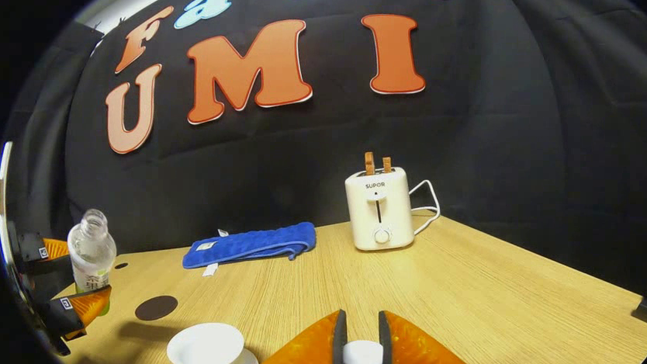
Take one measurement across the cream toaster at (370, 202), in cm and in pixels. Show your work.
True span ≈ 12.3 cm
Edge pixels: (348, 206), (409, 196)
Apparent span = √((409 − 348)² + (206 − 196)²) = 62 px
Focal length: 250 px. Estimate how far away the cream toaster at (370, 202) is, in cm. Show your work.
Distance from the camera = focal length × true span ÷ apparent span = 250 × 12.3 ÷ 62 = 49.6 cm
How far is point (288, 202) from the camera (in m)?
0.704
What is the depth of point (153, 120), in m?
0.554
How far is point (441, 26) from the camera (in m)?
0.601
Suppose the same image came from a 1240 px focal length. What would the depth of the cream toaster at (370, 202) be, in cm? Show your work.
Distance from the camera = focal length × true span ÷ apparent span = 1240 × 12.3 ÷ 62 = 246.0 cm
